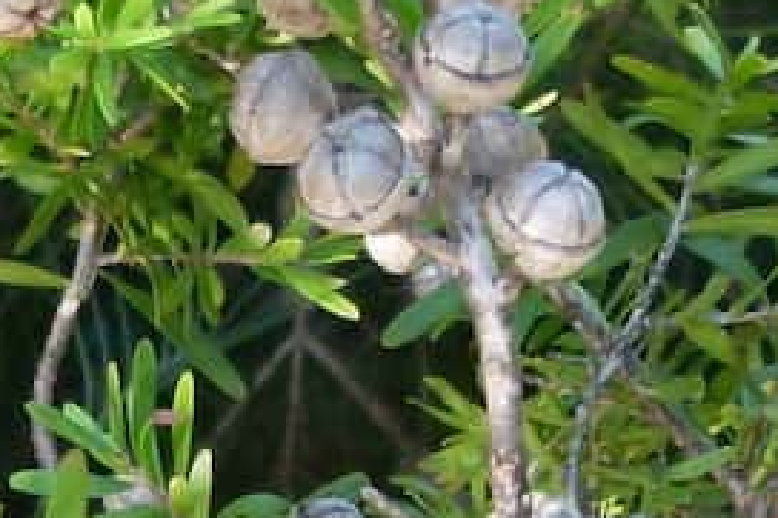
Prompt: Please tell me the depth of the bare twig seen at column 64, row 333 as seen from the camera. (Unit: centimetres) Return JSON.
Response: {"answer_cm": 29.7}

